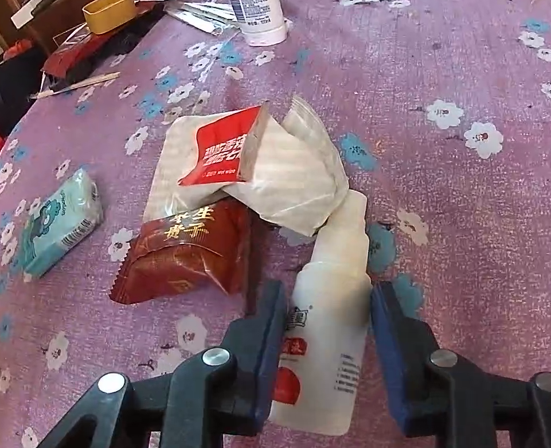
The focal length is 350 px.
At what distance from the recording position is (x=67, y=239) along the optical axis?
206 millimetres

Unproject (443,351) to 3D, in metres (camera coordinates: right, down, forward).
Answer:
(0.040, 0.032, 0.076)

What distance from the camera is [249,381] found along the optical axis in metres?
0.077

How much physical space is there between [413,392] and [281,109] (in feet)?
0.620

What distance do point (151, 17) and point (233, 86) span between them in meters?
0.280

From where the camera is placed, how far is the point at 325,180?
0.469 feet

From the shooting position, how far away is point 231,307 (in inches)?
6.21

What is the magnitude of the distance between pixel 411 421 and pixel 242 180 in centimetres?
11.4

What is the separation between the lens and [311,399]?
0.315ft

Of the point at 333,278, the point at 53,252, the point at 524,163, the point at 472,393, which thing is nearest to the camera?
the point at 472,393

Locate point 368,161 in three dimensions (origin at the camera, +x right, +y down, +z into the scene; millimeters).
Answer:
(45, -31, 167)

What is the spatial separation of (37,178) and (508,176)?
38.9 cm

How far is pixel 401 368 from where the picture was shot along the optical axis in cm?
7.4

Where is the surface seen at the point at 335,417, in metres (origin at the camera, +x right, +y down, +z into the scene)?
(0.016, 0.059, 0.094)

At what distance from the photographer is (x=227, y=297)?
0.527 ft

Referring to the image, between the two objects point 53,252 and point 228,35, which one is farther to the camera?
point 228,35

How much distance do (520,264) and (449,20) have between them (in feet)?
0.715

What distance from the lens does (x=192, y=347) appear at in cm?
15.3

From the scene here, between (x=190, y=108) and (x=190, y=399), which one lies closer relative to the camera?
(x=190, y=399)

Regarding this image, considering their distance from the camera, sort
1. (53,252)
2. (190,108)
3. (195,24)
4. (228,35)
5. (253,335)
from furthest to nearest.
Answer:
(195,24), (228,35), (190,108), (53,252), (253,335)

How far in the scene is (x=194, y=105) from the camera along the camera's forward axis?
0.253 metres

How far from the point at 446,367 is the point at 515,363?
0.062 m
